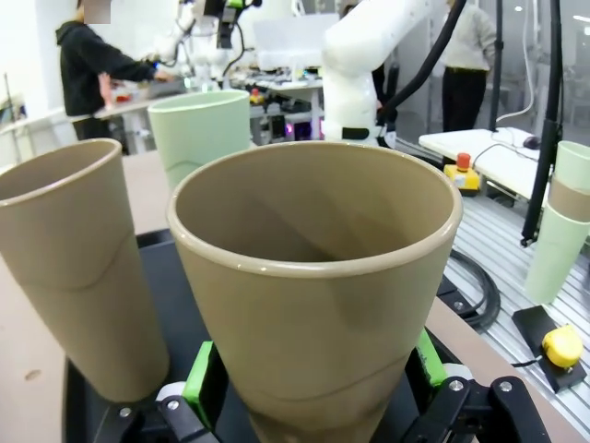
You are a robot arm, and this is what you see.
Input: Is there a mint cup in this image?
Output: yes
